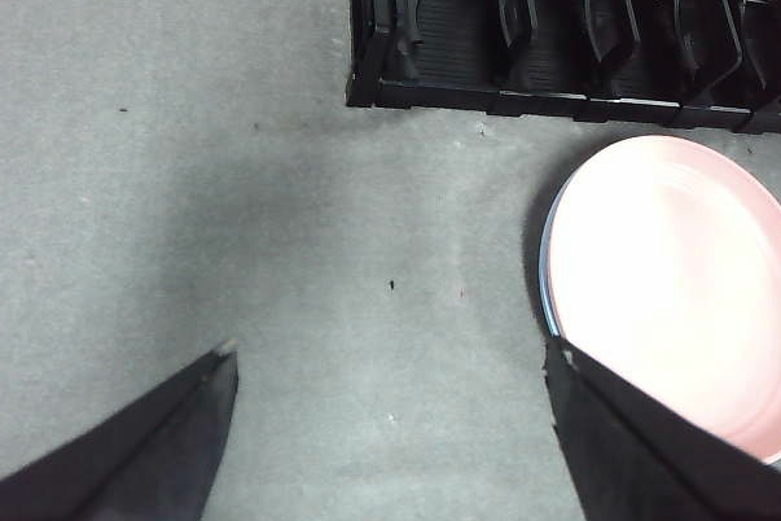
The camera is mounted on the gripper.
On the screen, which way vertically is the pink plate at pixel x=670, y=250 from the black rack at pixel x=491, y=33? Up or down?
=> down
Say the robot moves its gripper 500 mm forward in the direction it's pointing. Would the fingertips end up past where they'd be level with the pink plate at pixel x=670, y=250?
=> yes
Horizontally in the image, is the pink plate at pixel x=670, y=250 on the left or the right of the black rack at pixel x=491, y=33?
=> right
